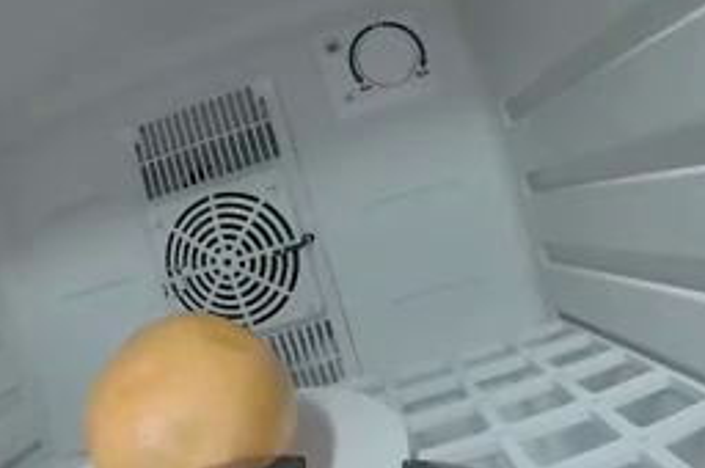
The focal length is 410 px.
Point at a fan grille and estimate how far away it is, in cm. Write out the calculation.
Position in the image: (235, 246)
Endpoints: (168, 236), (298, 273)
Size in pixels = √((298 − 168)² + (273 − 236)²) = 135 px
Actual size ≈ 8.5 cm
Depth = focal length × actual size / size in pixels = 410 × 8.5 / 135 = 25.8 cm
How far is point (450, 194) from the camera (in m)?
0.239
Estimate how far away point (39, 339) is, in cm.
25.6
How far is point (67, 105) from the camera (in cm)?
23.7
